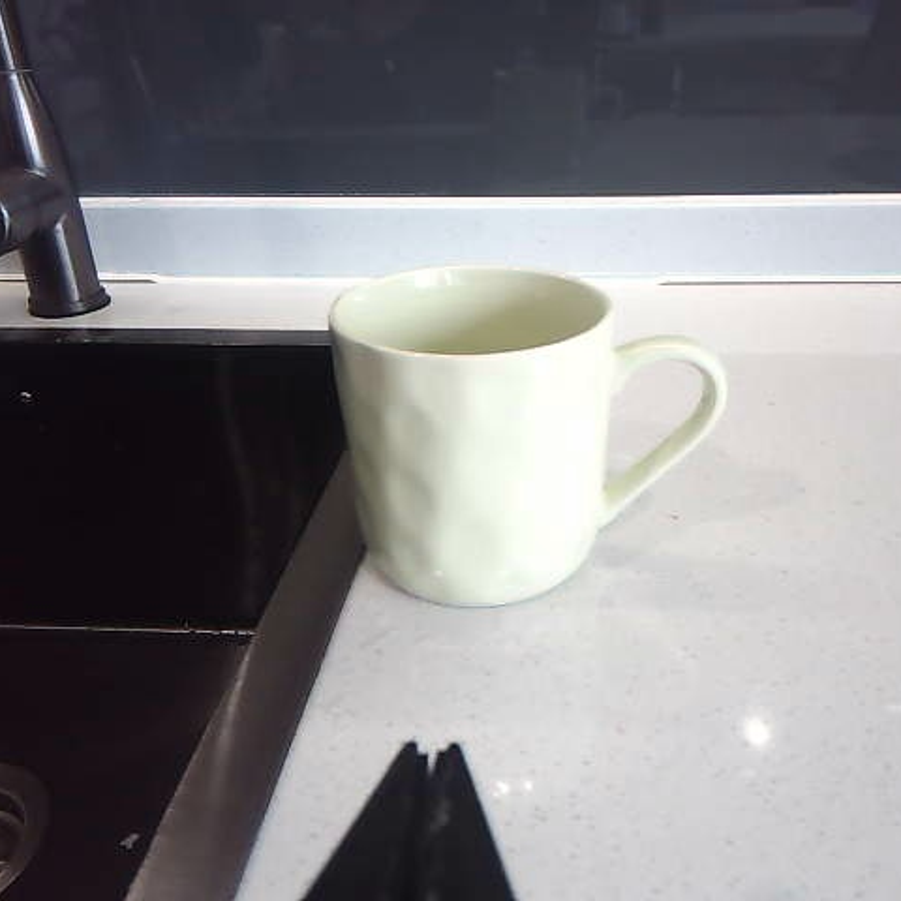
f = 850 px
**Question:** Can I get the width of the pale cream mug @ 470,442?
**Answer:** Looks like 12.1cm.

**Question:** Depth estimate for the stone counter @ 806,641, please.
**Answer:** The depth is 26.4cm.

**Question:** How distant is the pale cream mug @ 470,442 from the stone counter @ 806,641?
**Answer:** Estimated: 12.1cm.

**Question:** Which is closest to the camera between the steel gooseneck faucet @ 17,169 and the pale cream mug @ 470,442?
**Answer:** The pale cream mug is nearer the lens.

